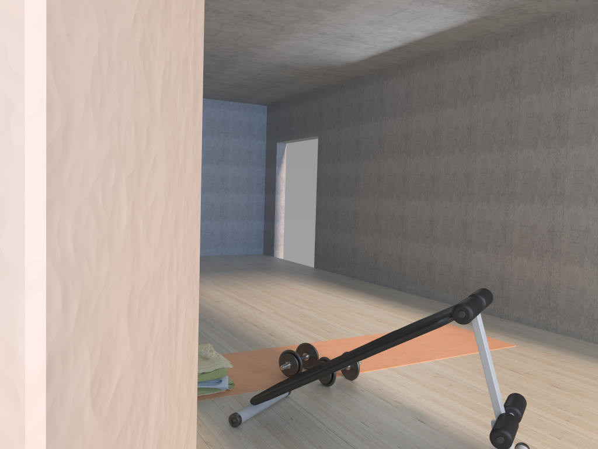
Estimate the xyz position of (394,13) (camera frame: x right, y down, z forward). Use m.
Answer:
(0.84, -1.86, 4.57)

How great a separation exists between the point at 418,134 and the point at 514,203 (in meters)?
1.57

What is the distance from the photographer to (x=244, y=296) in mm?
5758

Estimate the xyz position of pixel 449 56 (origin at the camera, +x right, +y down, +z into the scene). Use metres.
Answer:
(1.63, -1.82, 5.63)

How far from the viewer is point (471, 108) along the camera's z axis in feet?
17.6

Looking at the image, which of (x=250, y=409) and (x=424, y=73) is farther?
(x=424, y=73)

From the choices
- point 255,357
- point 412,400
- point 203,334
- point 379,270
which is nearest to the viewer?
point 412,400

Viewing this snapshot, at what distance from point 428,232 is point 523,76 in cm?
193

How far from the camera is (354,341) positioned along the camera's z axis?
13.4 ft

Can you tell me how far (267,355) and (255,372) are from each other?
36 cm

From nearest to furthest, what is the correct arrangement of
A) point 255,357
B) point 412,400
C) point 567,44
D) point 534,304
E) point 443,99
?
1. point 412,400
2. point 255,357
3. point 567,44
4. point 534,304
5. point 443,99

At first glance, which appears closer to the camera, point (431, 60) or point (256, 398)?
point (256, 398)

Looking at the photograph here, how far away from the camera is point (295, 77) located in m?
7.21

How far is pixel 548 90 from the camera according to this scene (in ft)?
15.1

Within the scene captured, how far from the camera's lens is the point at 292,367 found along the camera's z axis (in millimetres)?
3188

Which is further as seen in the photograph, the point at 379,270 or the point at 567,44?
the point at 379,270

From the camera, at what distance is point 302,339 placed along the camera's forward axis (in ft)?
13.5

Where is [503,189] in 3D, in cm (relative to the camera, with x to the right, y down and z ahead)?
(198, -34, 501)

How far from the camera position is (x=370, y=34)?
17.0 ft

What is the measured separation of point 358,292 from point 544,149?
260 cm

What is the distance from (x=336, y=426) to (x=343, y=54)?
4515mm

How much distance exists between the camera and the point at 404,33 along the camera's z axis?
16.8 ft

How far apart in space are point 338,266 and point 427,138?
245 centimetres
